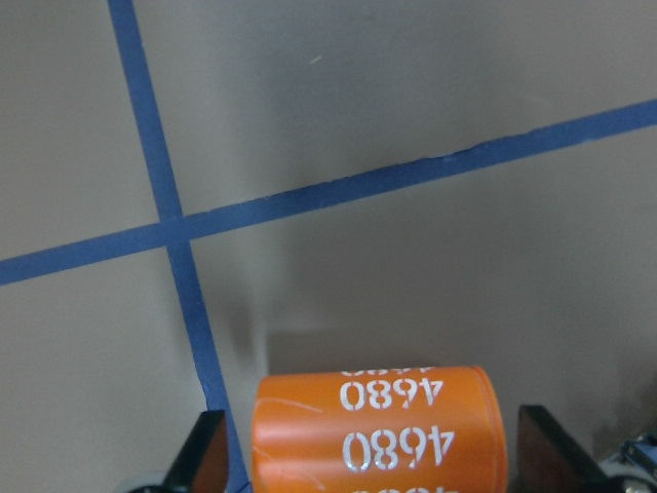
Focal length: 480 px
[request] What's the straight-line gap from fingertip to the orange cylinder in millimetres? Roughly is fine. Write numbers in words.
[reply] fourteen millimetres
